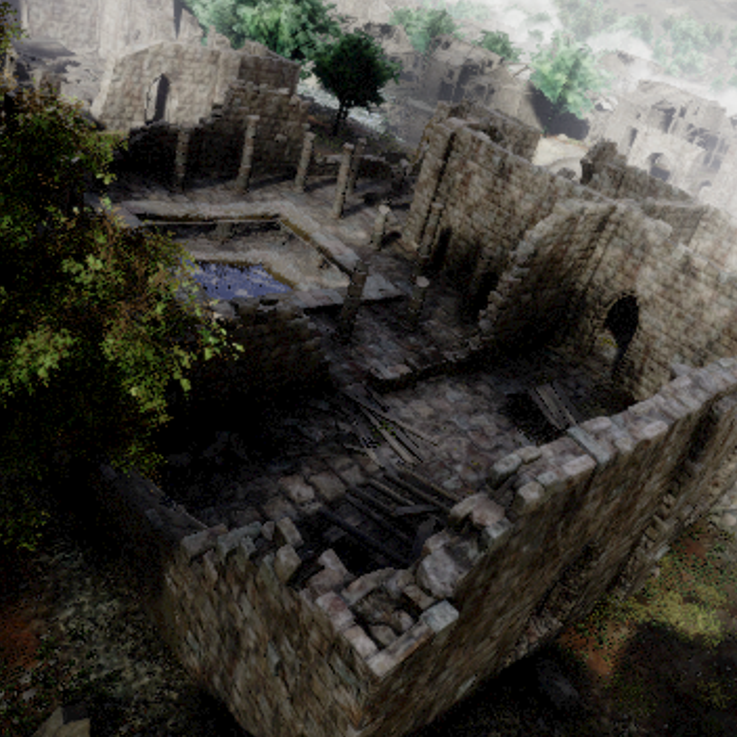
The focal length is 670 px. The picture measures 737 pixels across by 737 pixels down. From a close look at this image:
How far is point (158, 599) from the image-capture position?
48.9 ft

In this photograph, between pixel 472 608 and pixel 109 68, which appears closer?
pixel 472 608

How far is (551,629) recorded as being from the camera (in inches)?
605

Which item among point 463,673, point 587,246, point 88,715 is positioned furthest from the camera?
point 587,246

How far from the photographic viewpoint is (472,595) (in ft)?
33.2

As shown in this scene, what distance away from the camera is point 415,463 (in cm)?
2037

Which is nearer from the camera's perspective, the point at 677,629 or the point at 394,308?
the point at 677,629

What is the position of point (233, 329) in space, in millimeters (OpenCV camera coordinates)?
(-3259, -1040, 17599)

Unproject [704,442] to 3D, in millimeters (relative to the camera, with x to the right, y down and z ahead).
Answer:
(7602, 1685, 14315)

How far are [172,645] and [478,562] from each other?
7.87m

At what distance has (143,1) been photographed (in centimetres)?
5483

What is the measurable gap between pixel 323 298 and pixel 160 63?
2641 centimetres

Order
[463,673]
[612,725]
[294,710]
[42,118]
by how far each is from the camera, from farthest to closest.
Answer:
[612,725] → [463,673] → [294,710] → [42,118]

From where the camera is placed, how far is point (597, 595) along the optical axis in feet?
54.0

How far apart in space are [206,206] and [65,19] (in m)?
37.4

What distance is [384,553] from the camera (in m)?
16.5

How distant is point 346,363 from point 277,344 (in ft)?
18.3

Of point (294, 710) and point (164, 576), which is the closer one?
point (294, 710)

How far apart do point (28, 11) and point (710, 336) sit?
58.0 meters

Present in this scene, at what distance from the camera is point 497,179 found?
1196 inches

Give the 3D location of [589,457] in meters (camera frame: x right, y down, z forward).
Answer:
(3.66, 1.45, 10.71)

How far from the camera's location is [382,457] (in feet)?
66.3

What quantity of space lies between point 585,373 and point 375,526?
14177 mm
